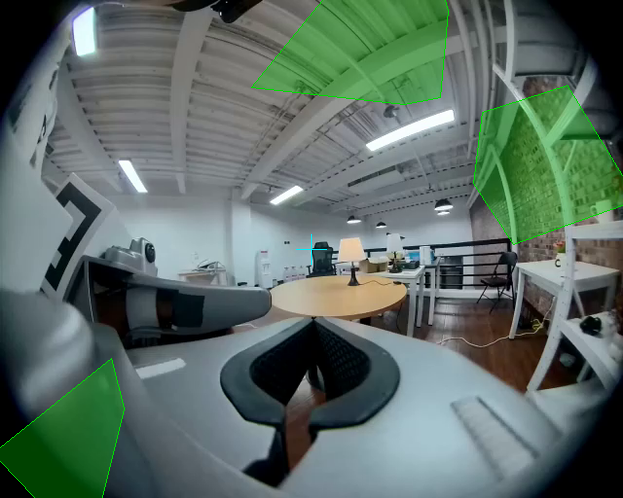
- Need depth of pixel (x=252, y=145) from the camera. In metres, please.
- 2.24m
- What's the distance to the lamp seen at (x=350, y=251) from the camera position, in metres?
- 1.02m
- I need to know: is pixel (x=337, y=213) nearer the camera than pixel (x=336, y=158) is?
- nope
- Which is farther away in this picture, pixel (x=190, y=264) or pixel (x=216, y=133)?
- pixel (x=190, y=264)
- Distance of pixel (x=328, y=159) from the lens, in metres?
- 2.91m
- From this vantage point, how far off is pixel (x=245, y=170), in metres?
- 3.06m
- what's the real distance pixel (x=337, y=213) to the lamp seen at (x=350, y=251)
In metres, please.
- 5.63m
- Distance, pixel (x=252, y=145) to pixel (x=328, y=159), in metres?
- 1.57m
